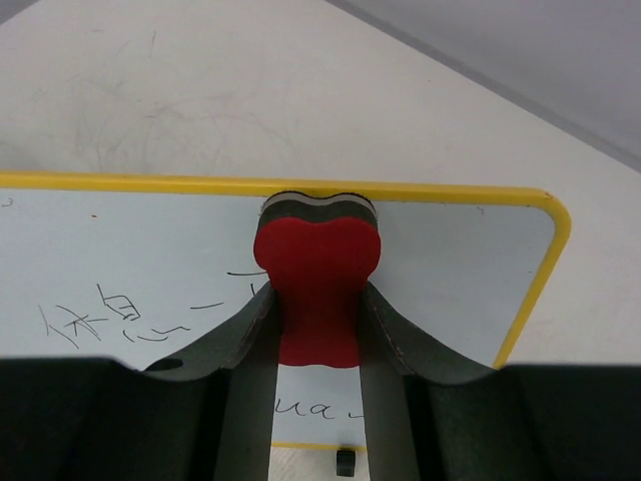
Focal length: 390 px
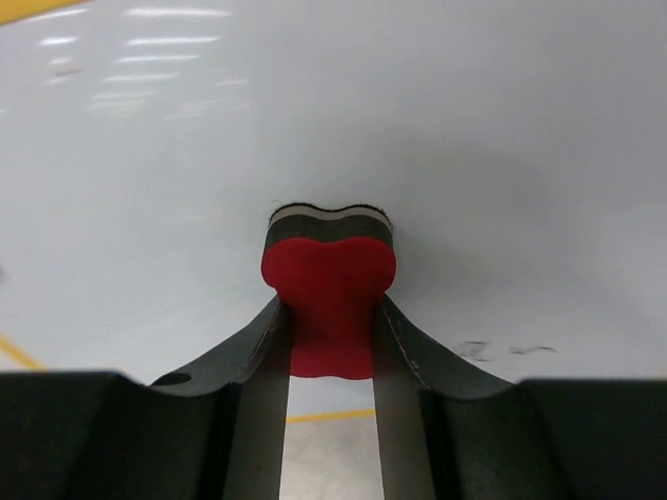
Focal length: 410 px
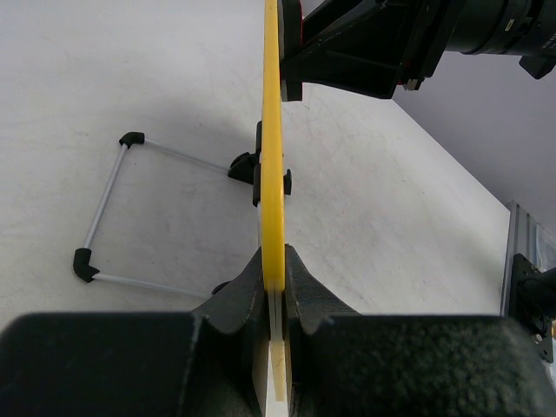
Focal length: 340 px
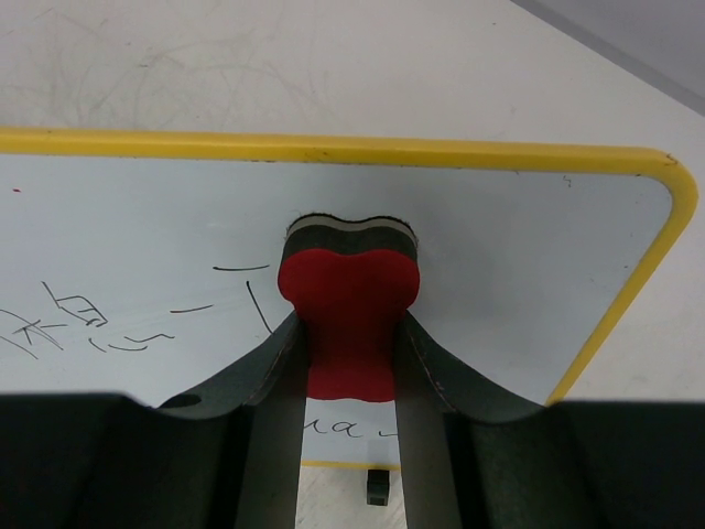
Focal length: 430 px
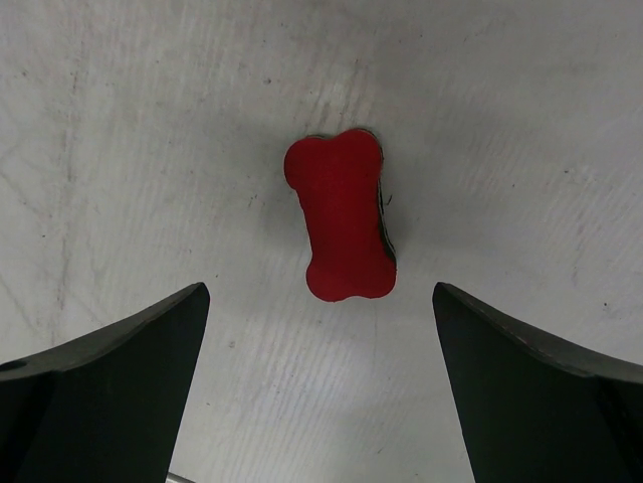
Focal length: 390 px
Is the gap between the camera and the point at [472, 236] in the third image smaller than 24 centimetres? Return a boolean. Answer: False
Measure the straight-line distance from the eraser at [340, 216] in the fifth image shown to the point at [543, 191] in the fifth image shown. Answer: 8.5 centimetres
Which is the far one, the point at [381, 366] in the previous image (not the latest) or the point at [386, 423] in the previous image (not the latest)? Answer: The point at [386, 423] in the previous image (not the latest)
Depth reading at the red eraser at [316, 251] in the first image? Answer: 11.9 centimetres
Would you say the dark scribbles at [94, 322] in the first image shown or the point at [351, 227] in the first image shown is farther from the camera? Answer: The dark scribbles at [94, 322] in the first image shown
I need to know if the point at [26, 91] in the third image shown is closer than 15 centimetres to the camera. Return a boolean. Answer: False
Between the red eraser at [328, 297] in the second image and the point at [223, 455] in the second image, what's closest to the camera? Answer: The point at [223, 455] in the second image
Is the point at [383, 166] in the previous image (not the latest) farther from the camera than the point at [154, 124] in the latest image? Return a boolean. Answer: False
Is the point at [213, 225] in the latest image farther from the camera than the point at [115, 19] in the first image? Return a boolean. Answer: False
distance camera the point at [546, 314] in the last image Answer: 18.0 centimetres
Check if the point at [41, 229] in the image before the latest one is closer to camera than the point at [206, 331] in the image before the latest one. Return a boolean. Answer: True
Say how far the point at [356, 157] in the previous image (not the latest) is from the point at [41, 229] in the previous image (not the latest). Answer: 10.0 centimetres
